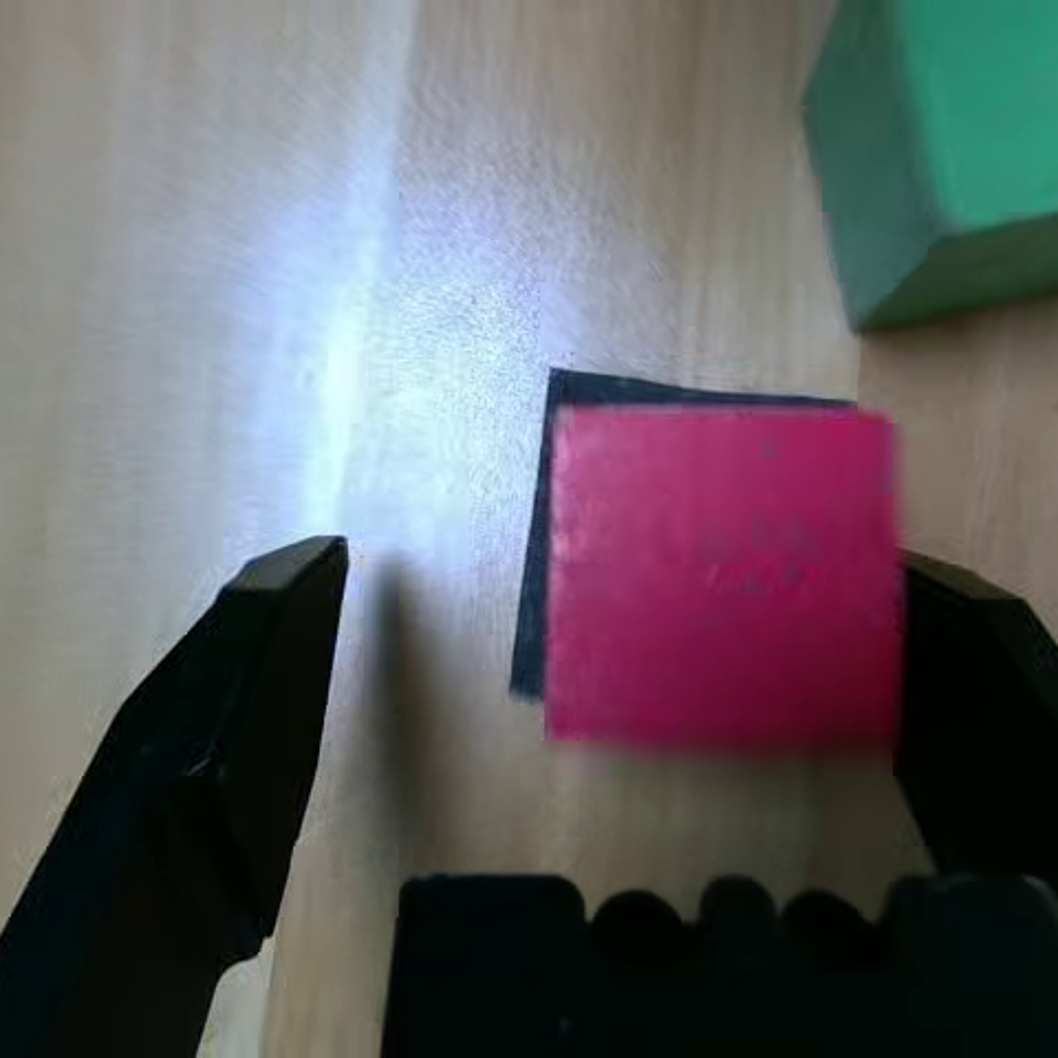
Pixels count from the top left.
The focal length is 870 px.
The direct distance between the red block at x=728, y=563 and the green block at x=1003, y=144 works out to 6.3 centimeters.
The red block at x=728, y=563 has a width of 4.2 centimeters.
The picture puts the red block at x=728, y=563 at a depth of 10.5 centimeters.
